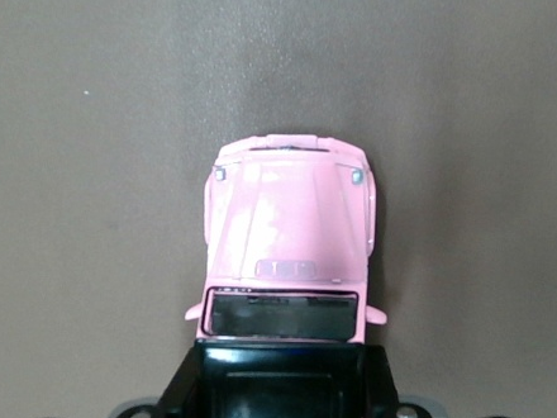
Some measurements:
Which is farther out, the surface at (320, 93) or the surface at (62, 385)?
A. the surface at (62, 385) B. the surface at (320, 93)
A

Depth reading at the surface at (179, 327)?
A. 179 mm B. 382 mm C. 262 mm D. 559 mm
A

Looking at this photo, what's the depth of the surface at (89, 288)?
A. 181 mm B. 1347 mm C. 354 mm D. 690 mm
A

What depth would a depth sensor at the camera report for the surface at (551, 346)?
A. 33 mm B. 161 mm C. 56 mm D. 95 mm
B

dist the surface at (179, 327) to the surface at (152, 328)?
10 mm

